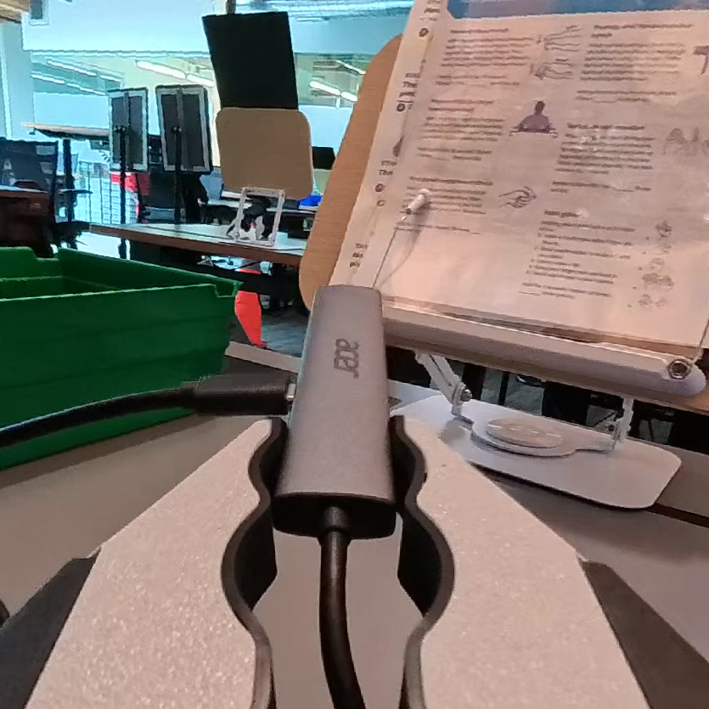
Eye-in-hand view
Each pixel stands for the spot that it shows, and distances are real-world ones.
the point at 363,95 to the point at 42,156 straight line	419 centimetres
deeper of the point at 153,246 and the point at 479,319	the point at 153,246
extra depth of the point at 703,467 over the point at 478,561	47 centimetres
